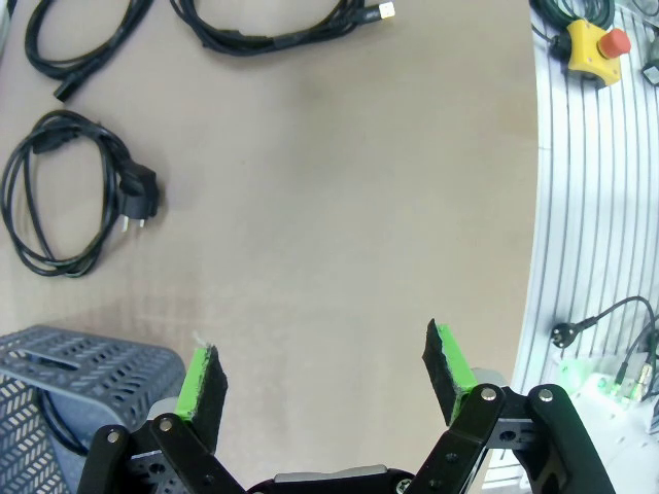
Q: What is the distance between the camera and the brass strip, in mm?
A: I can't answer that: there isn't a brass strip in the photo.
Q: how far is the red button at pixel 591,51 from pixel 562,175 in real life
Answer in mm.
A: roughly 183 mm
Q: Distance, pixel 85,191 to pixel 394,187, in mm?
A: Just about 281 mm.
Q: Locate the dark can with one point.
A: I can't spot any dark can.
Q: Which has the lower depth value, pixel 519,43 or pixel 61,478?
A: Should be pixel 519,43.
